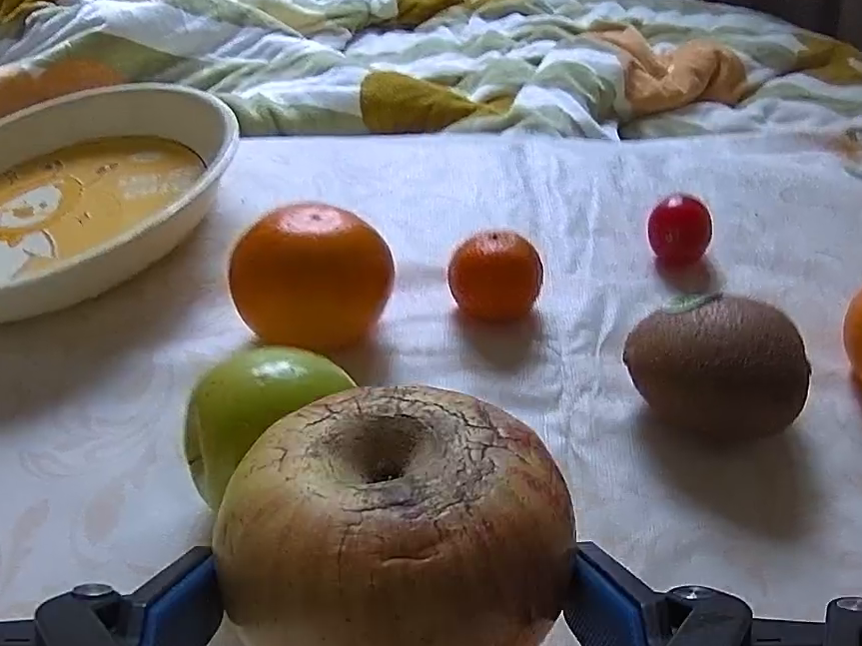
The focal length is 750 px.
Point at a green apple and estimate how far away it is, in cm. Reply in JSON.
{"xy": [265, 391], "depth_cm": 19.5}
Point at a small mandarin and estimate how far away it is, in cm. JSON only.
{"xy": [496, 277], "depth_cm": 26.3}
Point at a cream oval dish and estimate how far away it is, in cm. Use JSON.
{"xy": [55, 202], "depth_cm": 35.4}
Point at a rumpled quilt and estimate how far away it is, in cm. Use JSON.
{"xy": [395, 32], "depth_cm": 102.5}
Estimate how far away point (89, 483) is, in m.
0.232
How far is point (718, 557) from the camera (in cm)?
20.1
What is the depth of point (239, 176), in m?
0.366
